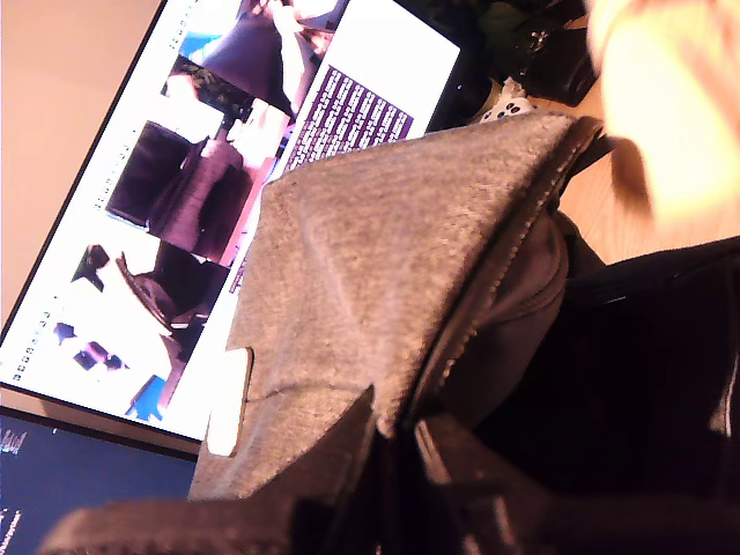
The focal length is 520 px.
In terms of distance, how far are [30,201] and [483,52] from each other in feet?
1.874

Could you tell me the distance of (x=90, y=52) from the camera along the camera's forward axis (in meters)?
0.560

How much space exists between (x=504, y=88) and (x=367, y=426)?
67.9 cm

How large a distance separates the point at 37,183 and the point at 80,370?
0.207 m

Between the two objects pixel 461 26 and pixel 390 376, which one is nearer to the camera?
pixel 390 376

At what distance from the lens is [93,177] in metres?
0.495

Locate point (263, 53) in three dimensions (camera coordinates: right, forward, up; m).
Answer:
(-0.119, 0.543, 0.238)

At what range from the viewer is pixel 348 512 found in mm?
84

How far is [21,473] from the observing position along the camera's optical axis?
0.463 metres

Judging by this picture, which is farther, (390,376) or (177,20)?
(177,20)

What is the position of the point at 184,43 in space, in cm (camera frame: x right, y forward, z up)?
(-18.9, 51.5, 23.5)

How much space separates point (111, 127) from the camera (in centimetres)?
49.7

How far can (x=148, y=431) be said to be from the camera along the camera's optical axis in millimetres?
527

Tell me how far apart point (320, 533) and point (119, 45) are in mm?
639

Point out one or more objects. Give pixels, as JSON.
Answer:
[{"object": "socks", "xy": [671, 104]}]

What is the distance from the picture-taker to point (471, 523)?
6.8cm

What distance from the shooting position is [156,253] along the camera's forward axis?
520 mm
